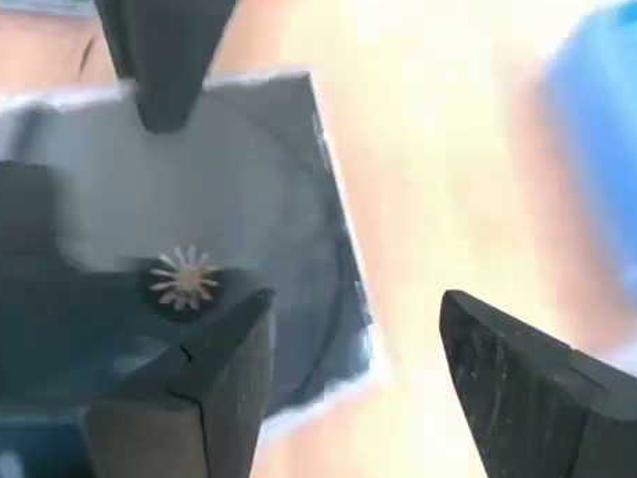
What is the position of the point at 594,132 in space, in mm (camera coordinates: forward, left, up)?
(256, -158, 61)

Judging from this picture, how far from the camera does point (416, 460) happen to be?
17.6cm

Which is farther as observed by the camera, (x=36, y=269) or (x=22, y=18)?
(x=22, y=18)

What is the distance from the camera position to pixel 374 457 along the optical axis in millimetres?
173

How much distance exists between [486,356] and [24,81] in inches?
9.09

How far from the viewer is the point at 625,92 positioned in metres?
0.235

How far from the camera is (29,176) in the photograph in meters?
0.122

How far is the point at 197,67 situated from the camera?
137mm

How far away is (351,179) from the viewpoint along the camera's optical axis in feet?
0.751

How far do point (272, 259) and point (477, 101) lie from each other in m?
0.190

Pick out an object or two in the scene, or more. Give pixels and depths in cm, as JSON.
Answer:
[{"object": "case", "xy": [36, 243], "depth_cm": 12.3}]

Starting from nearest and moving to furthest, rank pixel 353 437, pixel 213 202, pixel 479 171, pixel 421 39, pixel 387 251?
pixel 213 202
pixel 353 437
pixel 387 251
pixel 479 171
pixel 421 39

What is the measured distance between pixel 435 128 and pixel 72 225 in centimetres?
20.1

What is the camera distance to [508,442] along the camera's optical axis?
0.255 feet

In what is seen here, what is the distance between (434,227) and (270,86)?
0.113m

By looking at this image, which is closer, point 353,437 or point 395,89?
point 353,437

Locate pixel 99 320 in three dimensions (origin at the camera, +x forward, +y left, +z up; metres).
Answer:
(0.131, 0.065, -0.024)

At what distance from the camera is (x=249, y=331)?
83 mm
